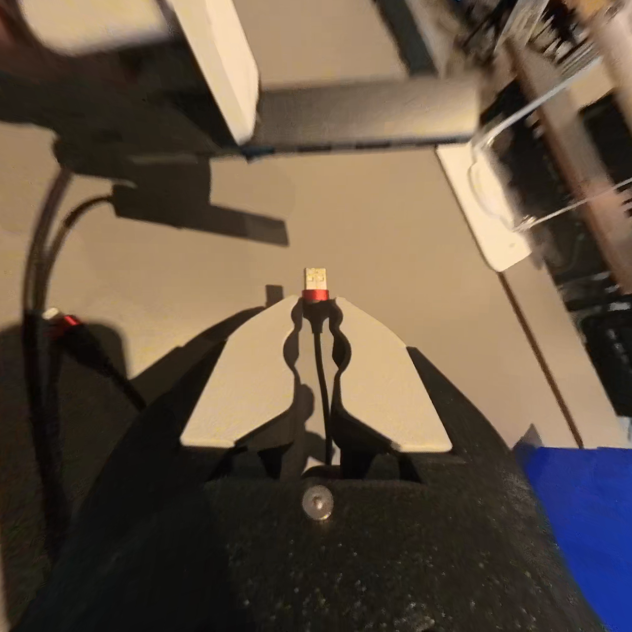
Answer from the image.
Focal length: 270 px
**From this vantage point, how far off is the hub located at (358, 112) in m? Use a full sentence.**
From the viewpoint of this photo, the hub located at (358, 112) is 0.093 m away.

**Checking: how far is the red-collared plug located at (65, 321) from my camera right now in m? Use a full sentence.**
From the lens, the red-collared plug located at (65, 321) is about 0.123 m away.

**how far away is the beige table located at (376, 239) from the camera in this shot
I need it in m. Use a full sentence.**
The distance between the lens and the beige table located at (376, 239) is 0.250 m.

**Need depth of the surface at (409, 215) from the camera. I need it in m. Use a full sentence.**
The distance from the camera to the surface at (409, 215) is 0.286 m.

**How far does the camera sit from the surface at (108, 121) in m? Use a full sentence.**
From where the picture was taken, the surface at (108, 121) is about 0.110 m away.

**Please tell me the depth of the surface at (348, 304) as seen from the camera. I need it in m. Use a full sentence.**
The surface at (348, 304) has a depth from the camera of 0.116 m.

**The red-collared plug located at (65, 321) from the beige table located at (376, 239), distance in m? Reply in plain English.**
Straight-line distance, the red-collared plug located at (65, 321) to the beige table located at (376, 239): 0.227 m.

